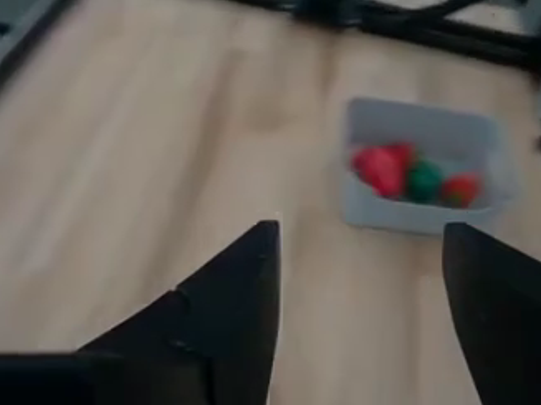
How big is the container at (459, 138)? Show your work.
True size ≈ 20.3 cm
Edge pixels: (343, 159), (514, 181)
Size in the image = √((514 - 343)² + (181 - 159)²) = 172 px
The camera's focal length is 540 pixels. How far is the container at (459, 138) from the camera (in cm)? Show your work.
Depth = focal length · true size / size in the image = 540 · 20.3 / 172 = 63.7 cm
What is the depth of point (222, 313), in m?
0.07
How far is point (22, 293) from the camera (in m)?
0.49
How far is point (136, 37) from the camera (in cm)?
77.0
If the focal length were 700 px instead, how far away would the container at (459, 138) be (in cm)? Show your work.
Depth = focal length · true size / size in the image = 700 · 20.3 / 172 = 82.6 cm
